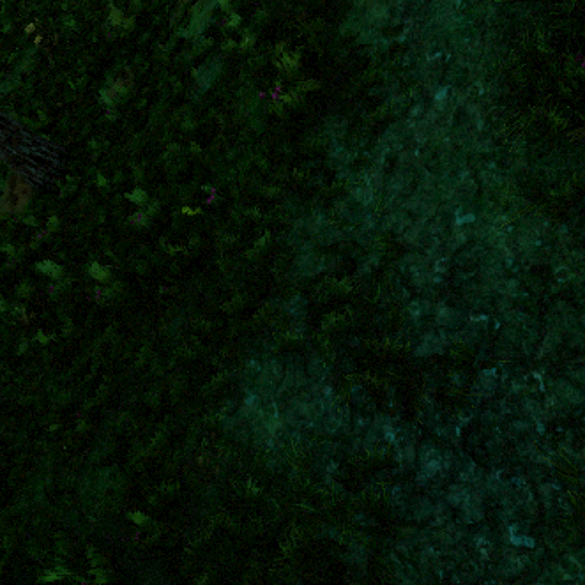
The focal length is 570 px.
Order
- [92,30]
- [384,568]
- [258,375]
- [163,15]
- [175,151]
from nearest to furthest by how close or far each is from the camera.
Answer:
[384,568], [258,375], [175,151], [163,15], [92,30]

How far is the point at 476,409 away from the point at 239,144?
11.2 feet

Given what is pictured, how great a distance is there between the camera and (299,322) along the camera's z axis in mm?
4298

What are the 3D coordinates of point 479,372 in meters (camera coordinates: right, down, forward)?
(1.11, 0.48, 3.42)

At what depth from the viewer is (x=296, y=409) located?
4.09 m

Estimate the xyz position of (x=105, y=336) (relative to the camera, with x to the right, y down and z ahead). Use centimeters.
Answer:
(-188, 44, 556)

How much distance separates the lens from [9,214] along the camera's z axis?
1005 cm

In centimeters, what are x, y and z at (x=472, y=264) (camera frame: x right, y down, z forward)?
(112, -17, 358)

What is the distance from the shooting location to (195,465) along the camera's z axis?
4.38 metres

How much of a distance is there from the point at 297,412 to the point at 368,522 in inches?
35.2

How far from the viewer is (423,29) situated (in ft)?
13.7

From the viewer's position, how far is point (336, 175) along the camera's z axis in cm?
446

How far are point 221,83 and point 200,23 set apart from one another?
155 cm

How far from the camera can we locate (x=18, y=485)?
5040 mm

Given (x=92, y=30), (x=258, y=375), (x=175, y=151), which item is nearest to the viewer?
(x=258, y=375)

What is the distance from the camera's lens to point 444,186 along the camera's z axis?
3.81 metres

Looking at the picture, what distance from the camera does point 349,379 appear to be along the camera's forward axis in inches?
150

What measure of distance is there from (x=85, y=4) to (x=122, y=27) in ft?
12.6

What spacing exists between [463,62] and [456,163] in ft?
2.32

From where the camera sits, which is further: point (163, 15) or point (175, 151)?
point (163, 15)

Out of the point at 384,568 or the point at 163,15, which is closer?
the point at 384,568

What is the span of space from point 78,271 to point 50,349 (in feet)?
3.33

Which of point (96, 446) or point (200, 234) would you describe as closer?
point (96, 446)
